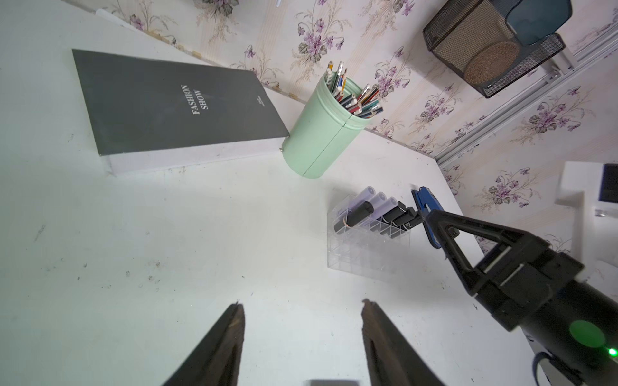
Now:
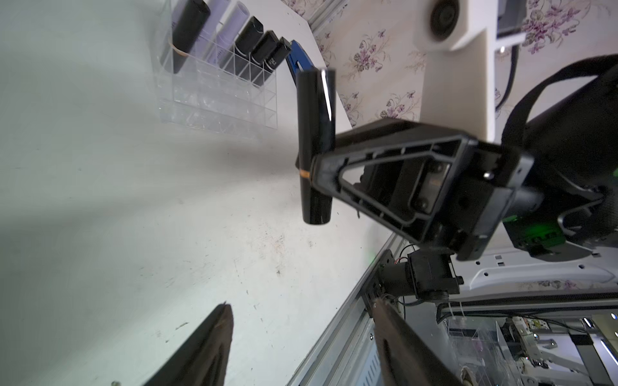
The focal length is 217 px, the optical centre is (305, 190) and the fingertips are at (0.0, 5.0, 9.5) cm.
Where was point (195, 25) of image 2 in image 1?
[363, 217]
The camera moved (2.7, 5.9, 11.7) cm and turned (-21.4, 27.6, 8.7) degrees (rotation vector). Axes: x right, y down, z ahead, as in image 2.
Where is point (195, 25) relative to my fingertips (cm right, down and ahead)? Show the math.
In image 1: (363, 217)
Lens distortion: small, but non-square pixels can throw off triangulation
Estimated depth ≈ 20.8 cm
Right of the camera ≈ -10.5 cm
Down from the camera ≈ -14.8 cm
From the fingertips = (right, down, depth) - fingertips = (-10.5, -14.8, 20.8) - (0.0, 5.0, 9.5) = (-10.5, -19.8, 11.3) cm
Between the fingers? no
